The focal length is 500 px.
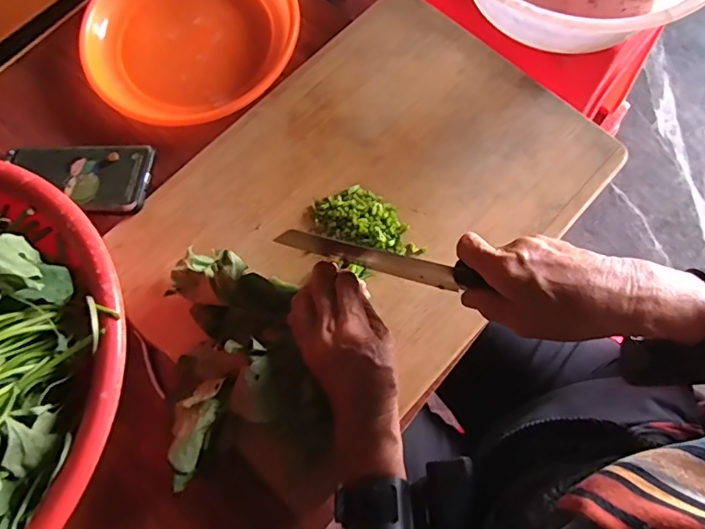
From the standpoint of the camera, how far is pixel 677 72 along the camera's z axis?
41.63 inches

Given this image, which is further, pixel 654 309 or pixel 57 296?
pixel 57 296

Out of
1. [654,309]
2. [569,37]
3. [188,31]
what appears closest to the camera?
[654,309]

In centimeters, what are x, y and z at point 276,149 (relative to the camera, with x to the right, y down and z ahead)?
(-7.4, -11.5, 49.0)

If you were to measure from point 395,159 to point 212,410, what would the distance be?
27.2cm

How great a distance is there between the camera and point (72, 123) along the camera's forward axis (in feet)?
1.786

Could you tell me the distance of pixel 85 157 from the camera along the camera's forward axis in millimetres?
510

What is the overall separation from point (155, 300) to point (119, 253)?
2.34 inches

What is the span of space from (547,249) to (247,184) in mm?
291

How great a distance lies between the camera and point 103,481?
44.2 cm

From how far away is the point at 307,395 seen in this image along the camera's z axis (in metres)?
0.414

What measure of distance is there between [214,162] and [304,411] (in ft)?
0.829

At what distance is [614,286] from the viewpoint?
29.8 cm

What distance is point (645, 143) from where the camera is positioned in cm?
99.8

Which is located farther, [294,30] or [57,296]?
[294,30]

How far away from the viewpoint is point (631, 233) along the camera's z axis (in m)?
0.922

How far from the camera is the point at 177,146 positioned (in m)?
0.532

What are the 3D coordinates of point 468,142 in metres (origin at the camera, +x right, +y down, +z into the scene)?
(0.116, -0.122, 0.475)

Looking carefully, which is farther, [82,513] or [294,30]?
[294,30]

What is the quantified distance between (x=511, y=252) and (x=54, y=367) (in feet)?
1.074

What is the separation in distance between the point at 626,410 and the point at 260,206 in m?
0.369

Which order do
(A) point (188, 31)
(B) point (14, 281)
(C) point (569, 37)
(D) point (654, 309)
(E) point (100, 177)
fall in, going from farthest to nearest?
(A) point (188, 31)
(E) point (100, 177)
(C) point (569, 37)
(B) point (14, 281)
(D) point (654, 309)

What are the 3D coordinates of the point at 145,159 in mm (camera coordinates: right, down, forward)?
(-202, -106, 501)
